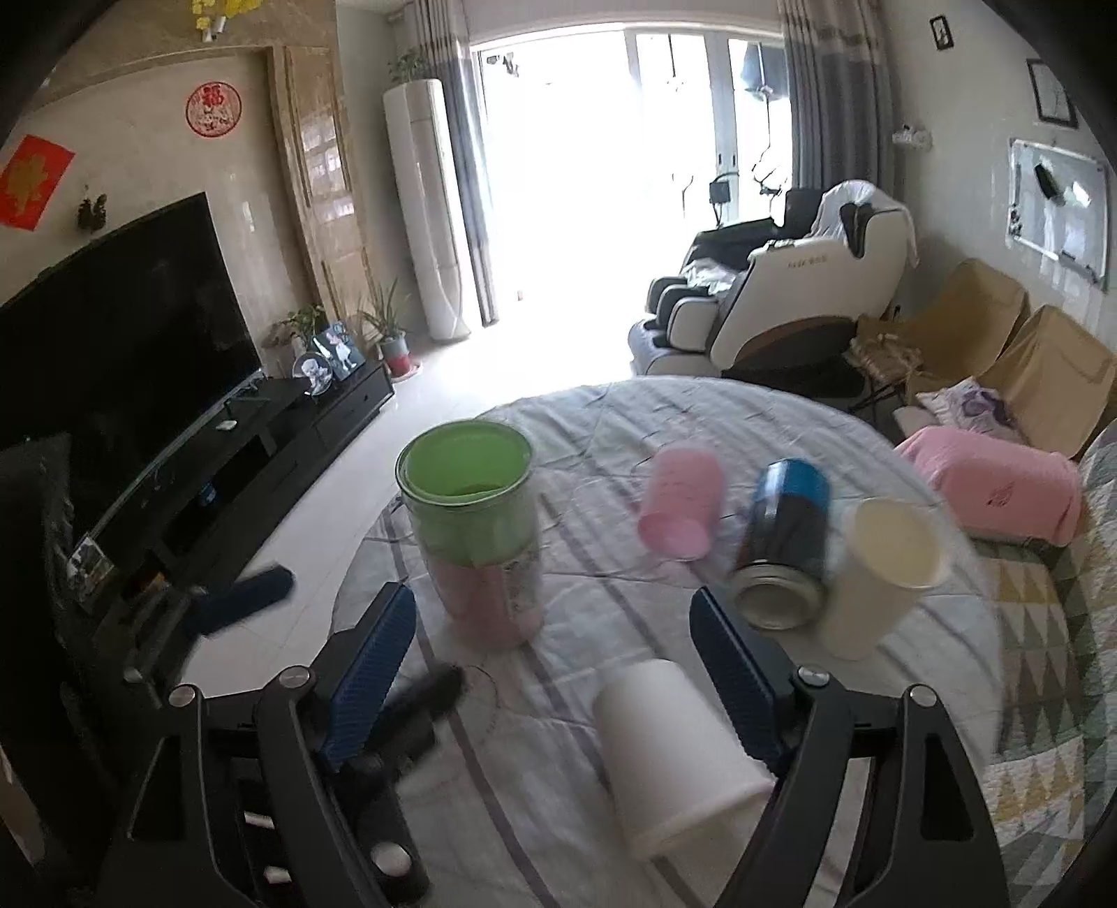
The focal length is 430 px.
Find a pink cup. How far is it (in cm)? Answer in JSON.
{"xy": [681, 503], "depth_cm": 26.8}
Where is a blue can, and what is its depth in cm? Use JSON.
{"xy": [786, 538], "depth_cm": 22.5}
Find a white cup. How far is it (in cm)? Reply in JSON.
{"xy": [671, 751], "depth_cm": 14.2}
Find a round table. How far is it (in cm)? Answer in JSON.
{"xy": [559, 825], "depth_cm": 16.4}
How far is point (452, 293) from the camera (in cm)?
237.2
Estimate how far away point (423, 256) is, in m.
2.217
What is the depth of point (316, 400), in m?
1.609
